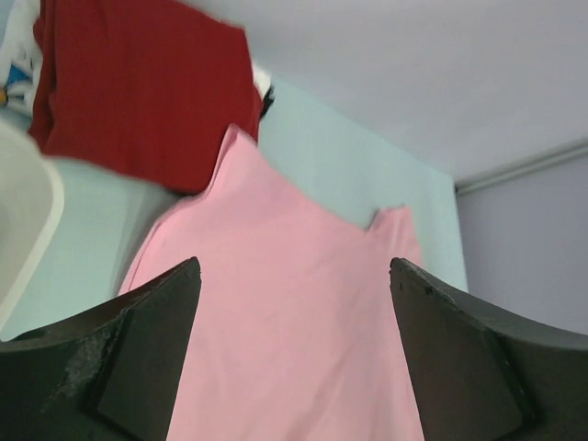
Prompt: What depth would a depth sensor at the camera report for pixel (454, 90)? Tell me briefly.
Response: 63.9 centimetres from the camera.

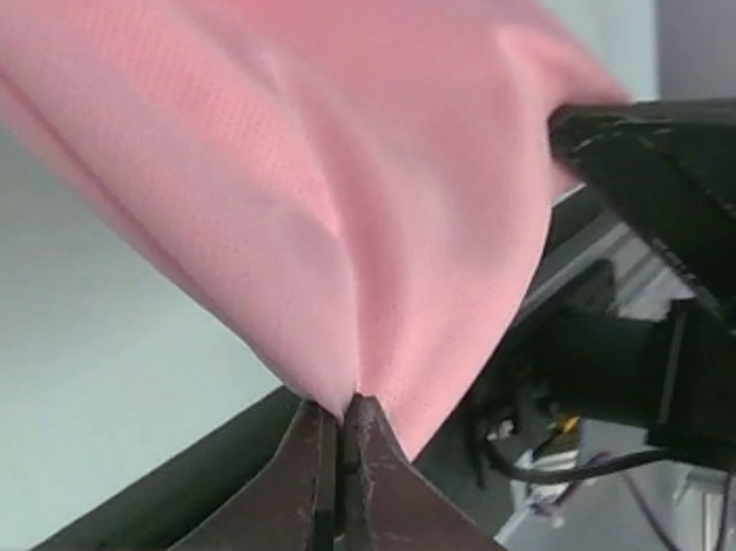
Prompt: What depth would a depth sensor at the camera report for pixel (407, 478)? Tell me briefly.
Response: 10.2 centimetres from the camera.

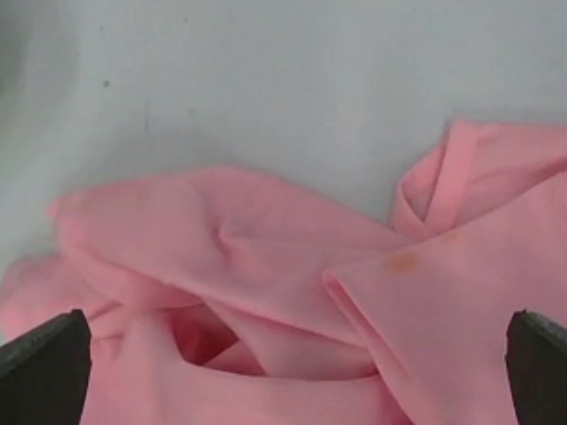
Prompt: What depth would a depth sensor at the camera report for pixel (17, 402)? Tell me briefly.
Response: 11.2 centimetres from the camera.

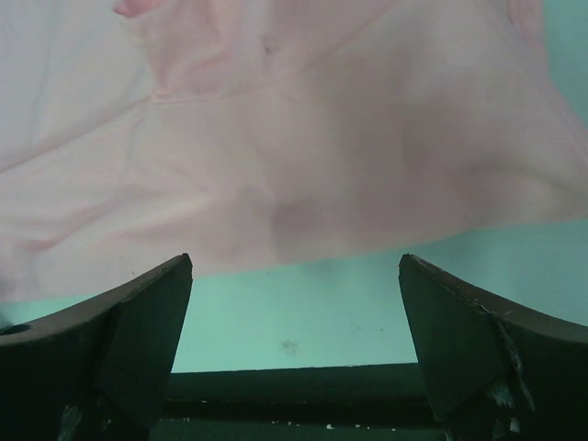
Prompt: What depth would a depth sensor at the camera report for pixel (402, 84)? Tell me briefly.
Response: 18.0 centimetres from the camera.

